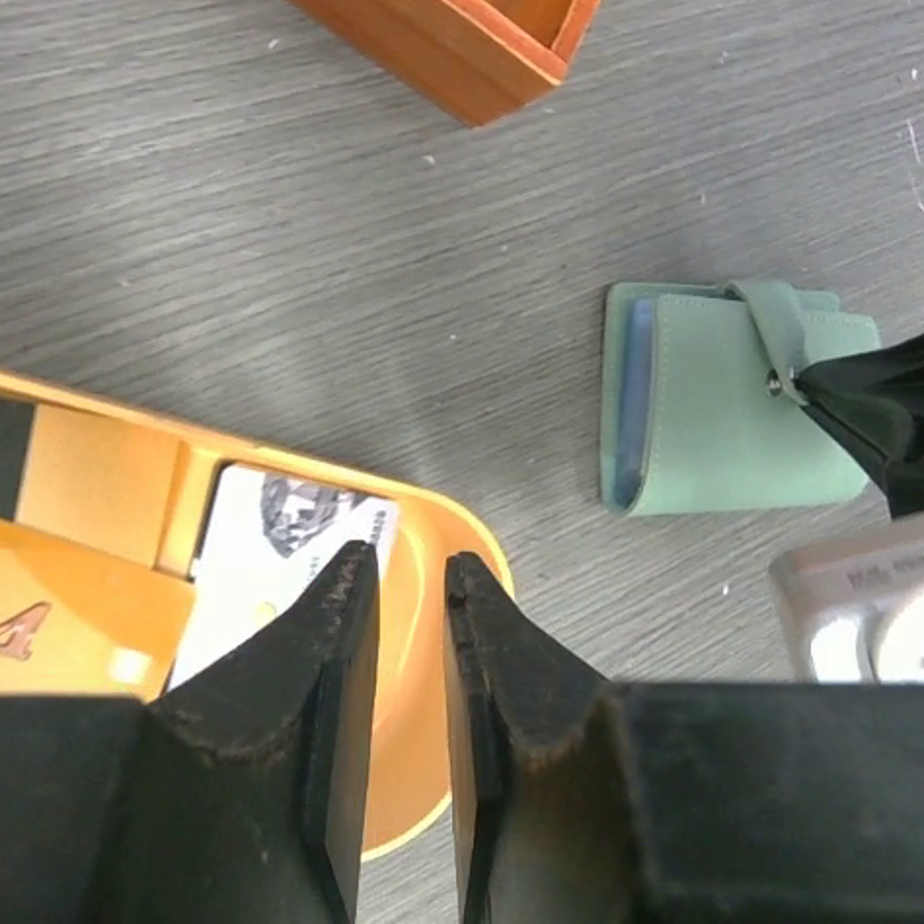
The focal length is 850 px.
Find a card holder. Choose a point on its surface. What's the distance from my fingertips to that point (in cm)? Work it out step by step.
Where the fingertips would meet: pixel (406, 562), depth ~ 14.9 cm
Card holder: pixel (710, 445), depth ~ 27.1 cm
Forward = object depth - fingertip depth = 27.1 - 14.9 = 12.2 cm
Right of the fingertips ~ 9.6 cm
Down from the fingertips ~ -2.3 cm
Straight-line distance = sqrt(forward**2 + right**2 + down**2) = sqrt(12.2**2 + 9.6**2 + (-2.3)**2) = 15.7 cm
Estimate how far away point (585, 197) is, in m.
0.27
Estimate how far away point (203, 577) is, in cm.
23.0
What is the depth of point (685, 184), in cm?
28.7
